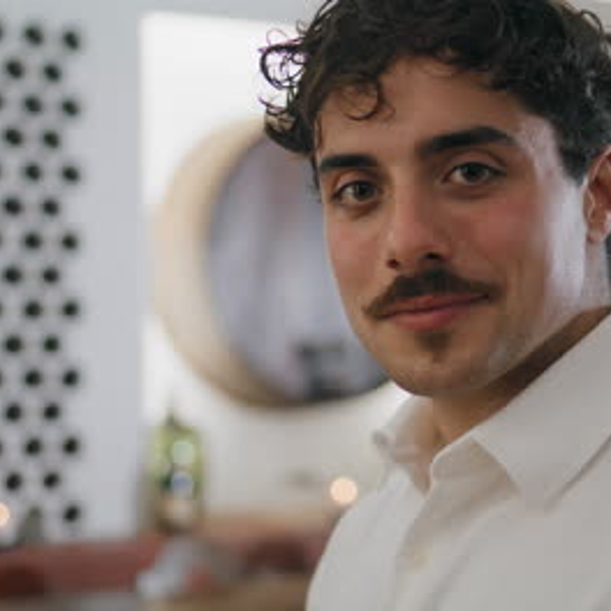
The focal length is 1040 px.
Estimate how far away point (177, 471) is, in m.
3.291
